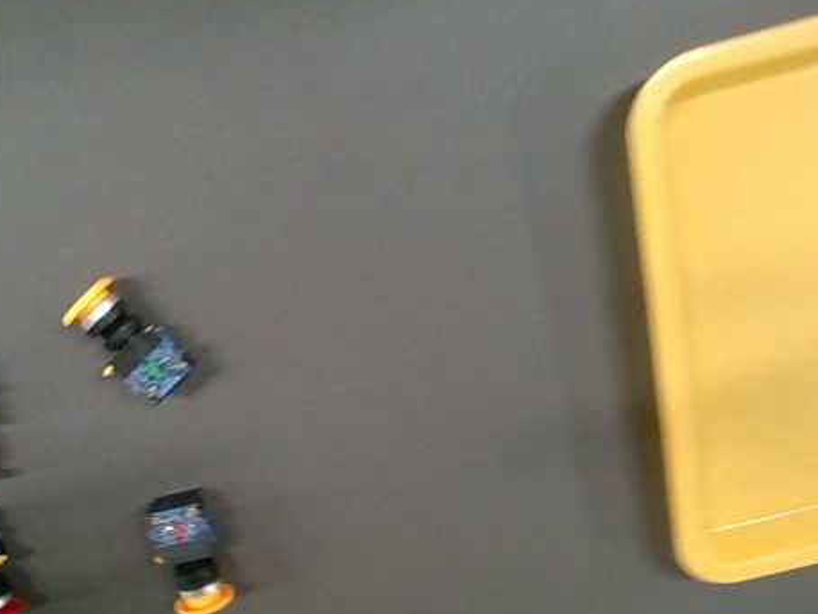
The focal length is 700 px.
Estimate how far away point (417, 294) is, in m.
0.43
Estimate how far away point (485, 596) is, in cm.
49.3
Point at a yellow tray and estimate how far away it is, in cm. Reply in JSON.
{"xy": [759, 133], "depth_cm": 40.1}
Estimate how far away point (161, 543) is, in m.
0.45
